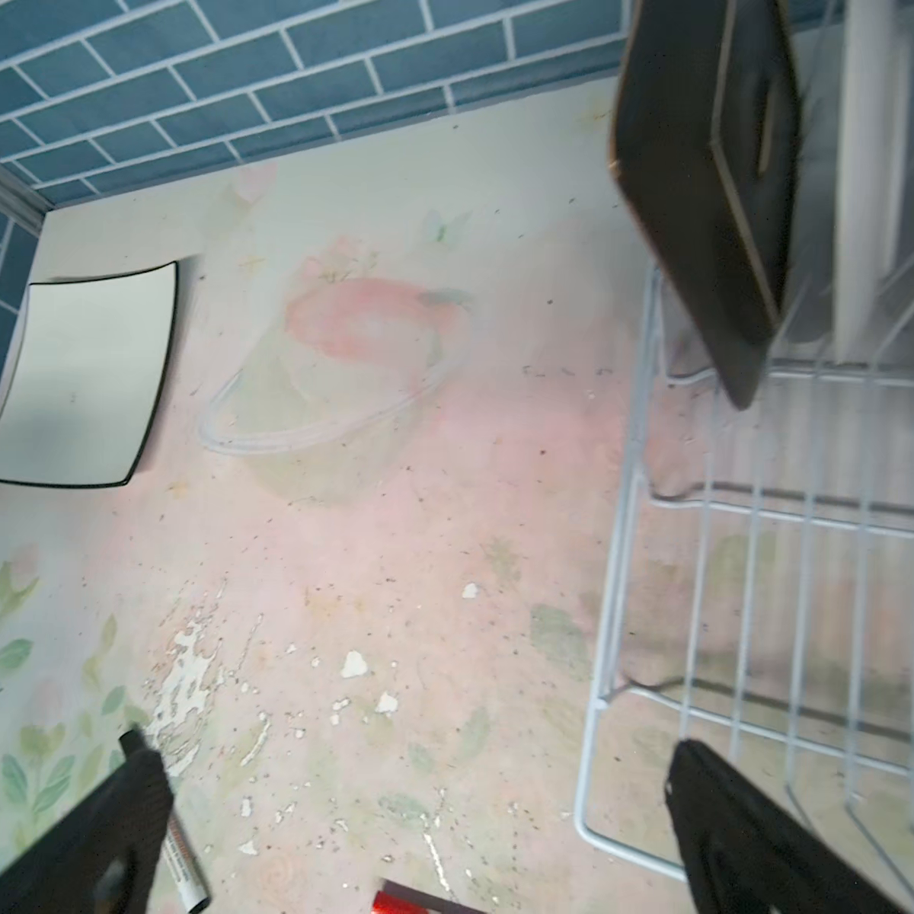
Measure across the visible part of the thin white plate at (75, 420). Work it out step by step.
True span ≈ 22.5 cm
Opposite edges: (53, 486), (113, 277)
Span in pixels = √((113 - 53)² + (486 - 277)²) = 217 px
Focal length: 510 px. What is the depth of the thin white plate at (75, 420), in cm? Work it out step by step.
Distance from the camera = focal length · true span / span in pixels = 510 · 22.5 / 217 = 52.9 cm
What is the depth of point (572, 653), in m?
0.34
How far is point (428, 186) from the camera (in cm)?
46.5
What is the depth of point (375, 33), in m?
0.45
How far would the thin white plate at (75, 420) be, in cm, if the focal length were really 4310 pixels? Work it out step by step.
Distance from the camera = focal length · true span / span in pixels = 4310 · 22.5 / 217 = 446.9 cm
